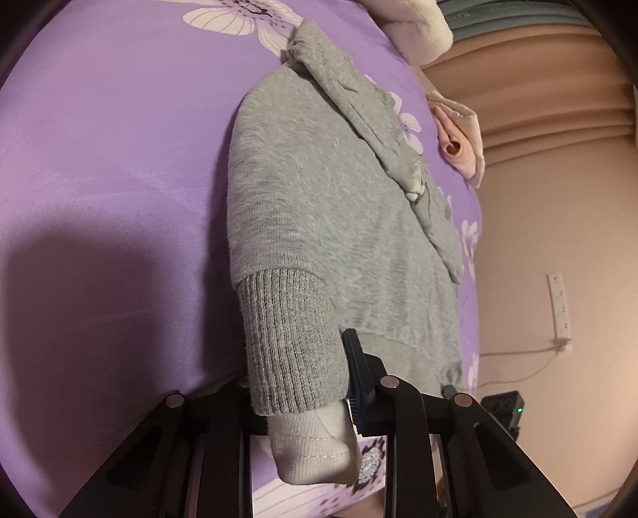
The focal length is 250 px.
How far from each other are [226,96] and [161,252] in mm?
99

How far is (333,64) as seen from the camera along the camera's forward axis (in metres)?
0.18

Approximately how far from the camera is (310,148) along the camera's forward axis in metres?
0.14

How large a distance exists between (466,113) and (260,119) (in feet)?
2.21

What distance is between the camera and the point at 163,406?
0.06m

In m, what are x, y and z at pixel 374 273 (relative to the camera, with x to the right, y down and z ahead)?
(0.040, 0.000, 0.174)

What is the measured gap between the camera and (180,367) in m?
0.07

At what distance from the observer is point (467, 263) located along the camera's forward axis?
26.61 inches

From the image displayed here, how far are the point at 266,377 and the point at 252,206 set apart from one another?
58mm

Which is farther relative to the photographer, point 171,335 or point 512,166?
point 512,166

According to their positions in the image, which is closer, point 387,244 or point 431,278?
point 387,244

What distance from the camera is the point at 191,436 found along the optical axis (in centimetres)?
5.9

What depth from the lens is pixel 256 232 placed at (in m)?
0.08

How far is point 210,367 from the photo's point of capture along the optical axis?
0.268 feet

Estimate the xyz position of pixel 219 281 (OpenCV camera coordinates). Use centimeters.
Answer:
(-3.9, 0.3, 9.2)

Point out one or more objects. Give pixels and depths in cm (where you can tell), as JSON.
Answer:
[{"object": "pink garment", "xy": [458, 147], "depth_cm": 51.6}, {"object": "small grey sweater", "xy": [339, 207], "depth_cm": 15.8}, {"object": "cable", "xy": [532, 352]}, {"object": "white inner cuff", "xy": [314, 446], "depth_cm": 5.7}, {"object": "purple floral bedsheet", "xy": [119, 159]}, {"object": "cream plush pillow", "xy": [414, 31]}]

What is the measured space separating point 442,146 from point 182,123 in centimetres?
64.6

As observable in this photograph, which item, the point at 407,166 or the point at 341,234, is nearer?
the point at 341,234
